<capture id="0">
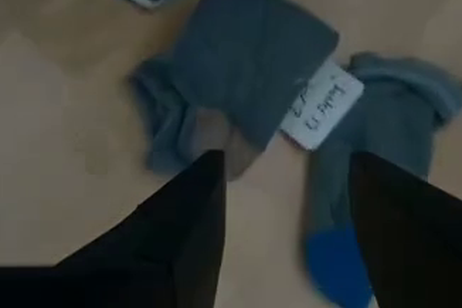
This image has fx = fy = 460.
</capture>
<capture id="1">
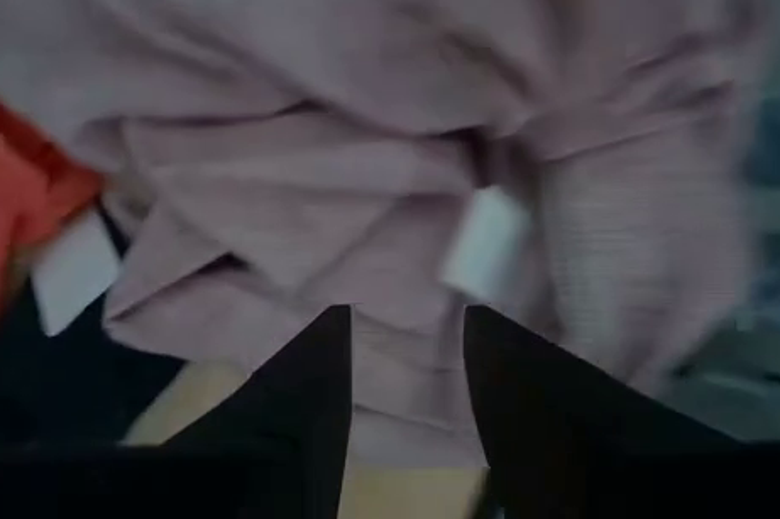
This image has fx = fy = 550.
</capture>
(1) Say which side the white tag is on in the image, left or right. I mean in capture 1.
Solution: Left.
